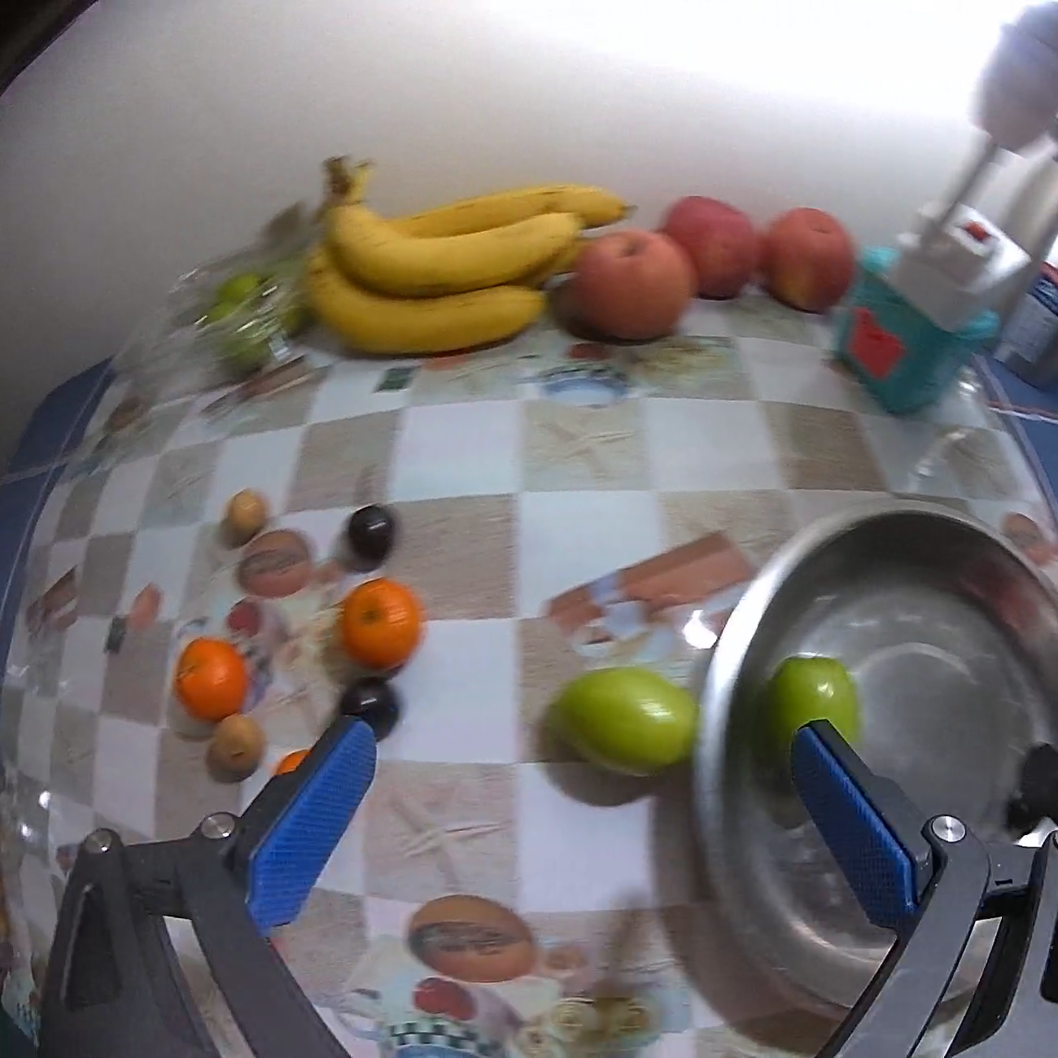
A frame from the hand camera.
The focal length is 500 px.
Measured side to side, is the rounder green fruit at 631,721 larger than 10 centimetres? Nope.
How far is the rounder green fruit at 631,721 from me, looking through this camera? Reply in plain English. The rounder green fruit at 631,721 sits 16.4 centimetres from the camera.
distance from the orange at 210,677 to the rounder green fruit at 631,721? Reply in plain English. Going straight from the orange at 210,677 to the rounder green fruit at 631,721 covers 17.9 centimetres.
